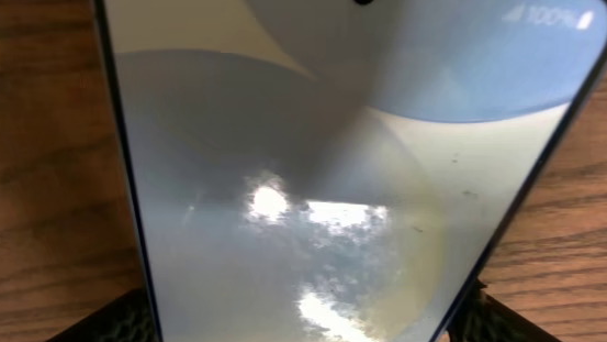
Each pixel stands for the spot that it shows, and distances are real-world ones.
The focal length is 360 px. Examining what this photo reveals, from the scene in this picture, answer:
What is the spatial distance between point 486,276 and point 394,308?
0.025m

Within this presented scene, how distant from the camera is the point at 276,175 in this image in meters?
0.070

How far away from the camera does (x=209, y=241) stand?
0.261ft

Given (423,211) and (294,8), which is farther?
(423,211)

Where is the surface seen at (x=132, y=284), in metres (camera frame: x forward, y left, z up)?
(0.095, 0.047, -0.031)

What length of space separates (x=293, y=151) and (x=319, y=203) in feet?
0.044

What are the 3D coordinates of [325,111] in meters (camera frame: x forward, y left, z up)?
(0.063, -0.004, 0.010)

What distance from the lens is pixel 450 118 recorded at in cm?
6.4

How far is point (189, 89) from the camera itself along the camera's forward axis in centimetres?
6.1

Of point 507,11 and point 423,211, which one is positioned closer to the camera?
point 507,11

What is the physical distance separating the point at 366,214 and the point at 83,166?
0.061 metres

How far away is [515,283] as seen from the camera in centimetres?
9.4

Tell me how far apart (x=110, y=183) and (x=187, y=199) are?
0.060 ft

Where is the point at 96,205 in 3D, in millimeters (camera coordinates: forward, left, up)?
(79, 47, -8)

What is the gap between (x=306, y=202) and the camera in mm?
74

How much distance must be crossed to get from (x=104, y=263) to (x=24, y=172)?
0.098 feet

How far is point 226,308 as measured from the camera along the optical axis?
9.2 centimetres

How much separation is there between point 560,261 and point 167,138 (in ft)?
0.318

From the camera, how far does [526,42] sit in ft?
0.188

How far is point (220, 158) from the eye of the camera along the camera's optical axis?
0.068 m
